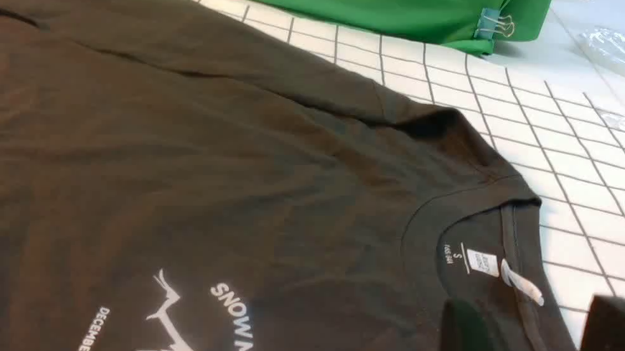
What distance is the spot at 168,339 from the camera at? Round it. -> The spot at 168,339 sits about 9 inches away.
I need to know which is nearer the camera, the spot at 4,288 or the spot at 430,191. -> Closer: the spot at 4,288
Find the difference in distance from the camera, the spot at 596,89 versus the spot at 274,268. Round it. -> Around 10 inches, I think.
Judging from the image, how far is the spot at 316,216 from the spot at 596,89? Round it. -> I'd say 14 inches.
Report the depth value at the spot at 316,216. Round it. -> Maybe 12 inches.
